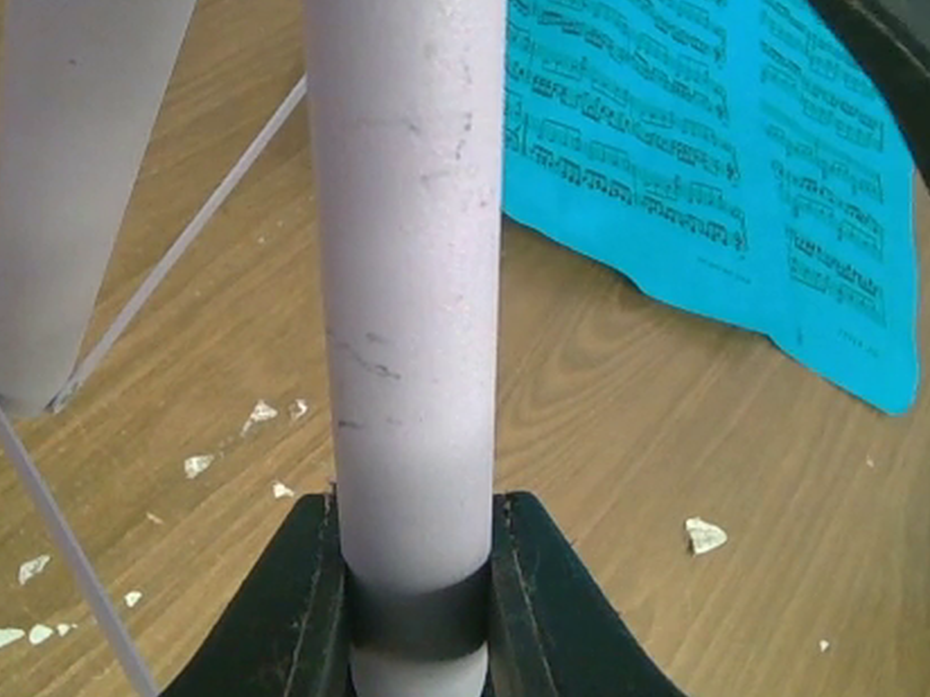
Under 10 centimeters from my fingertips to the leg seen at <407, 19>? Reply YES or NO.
YES
